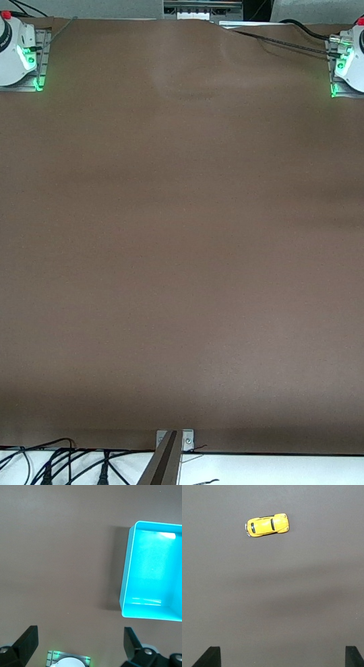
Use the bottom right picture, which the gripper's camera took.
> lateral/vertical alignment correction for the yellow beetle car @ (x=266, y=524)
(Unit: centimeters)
left: 6.5, then up: 14.0
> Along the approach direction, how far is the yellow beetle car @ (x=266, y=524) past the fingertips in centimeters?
36.8
